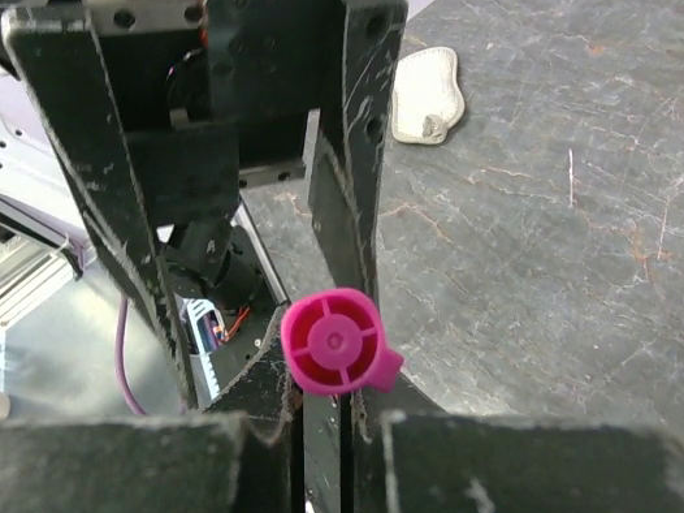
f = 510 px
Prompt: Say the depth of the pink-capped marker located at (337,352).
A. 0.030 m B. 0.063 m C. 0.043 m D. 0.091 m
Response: D

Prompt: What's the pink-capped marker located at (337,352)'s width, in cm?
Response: 1.8 cm

